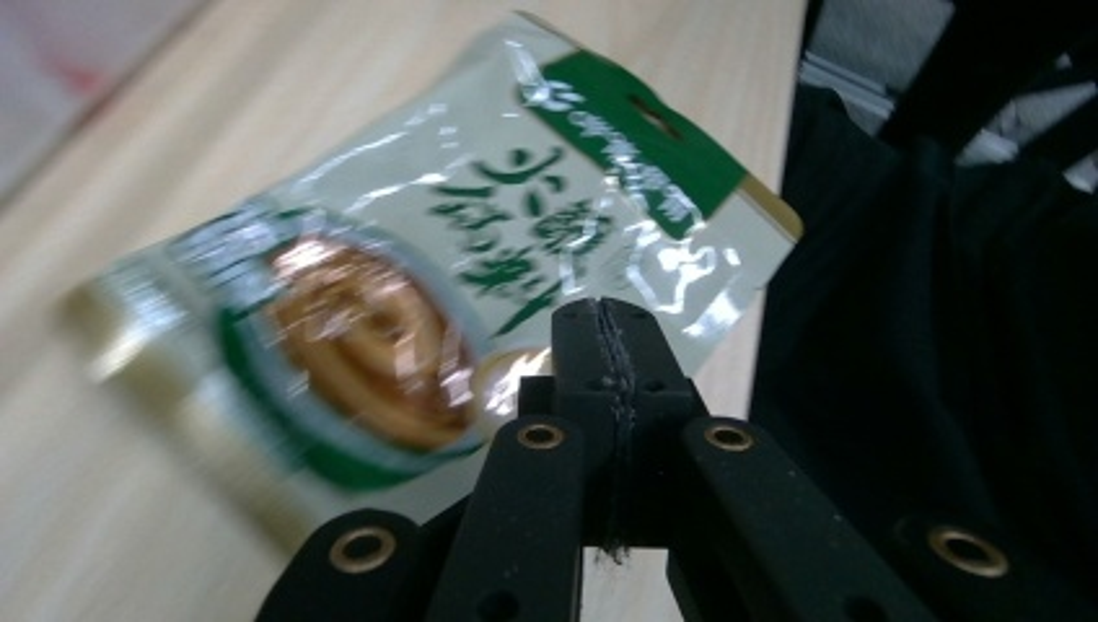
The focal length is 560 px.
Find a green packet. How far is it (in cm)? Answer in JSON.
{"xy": [317, 333], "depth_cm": 12.6}
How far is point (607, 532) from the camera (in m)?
0.079
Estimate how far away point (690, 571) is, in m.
0.072
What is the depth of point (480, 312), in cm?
14.2
